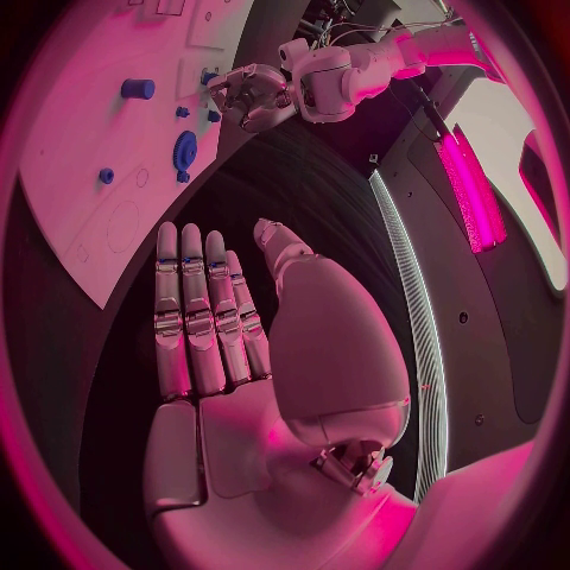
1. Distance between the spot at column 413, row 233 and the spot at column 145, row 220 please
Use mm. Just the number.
2243
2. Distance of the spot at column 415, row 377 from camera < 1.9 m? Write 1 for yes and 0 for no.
1
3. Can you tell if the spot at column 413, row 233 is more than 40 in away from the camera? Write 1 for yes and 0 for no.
1
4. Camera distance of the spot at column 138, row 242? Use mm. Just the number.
202
